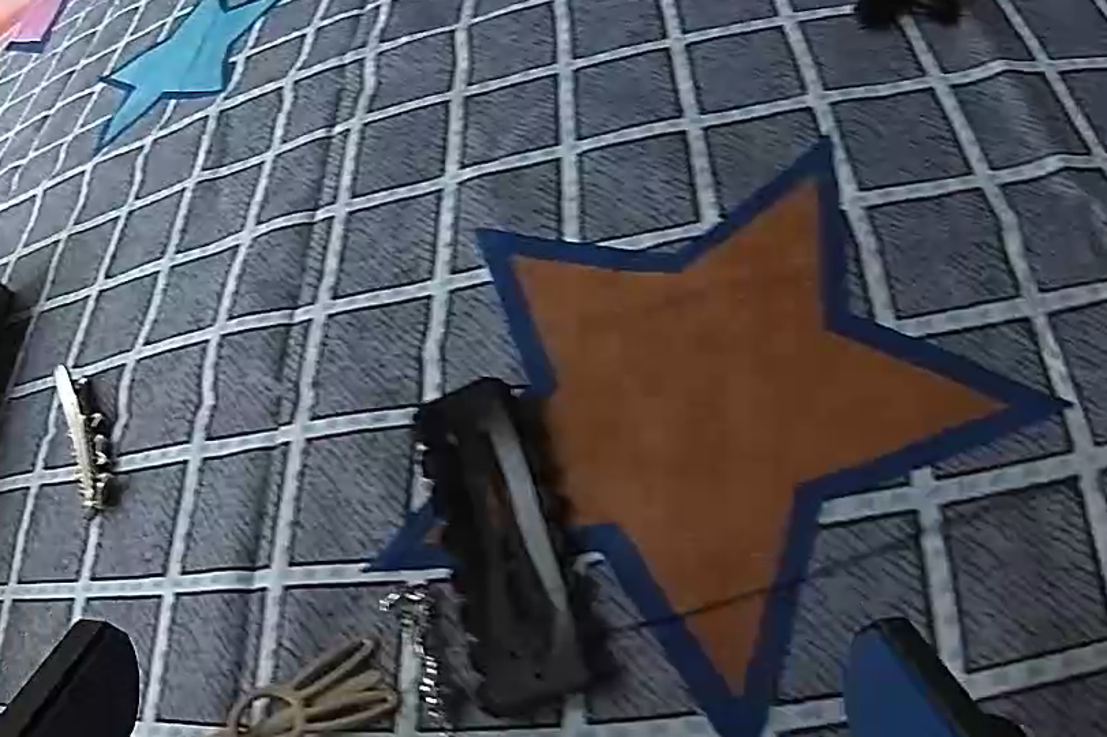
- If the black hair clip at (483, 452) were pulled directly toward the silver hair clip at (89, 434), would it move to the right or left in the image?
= left
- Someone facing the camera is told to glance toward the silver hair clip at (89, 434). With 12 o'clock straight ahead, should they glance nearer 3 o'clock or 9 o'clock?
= 3 o'clock
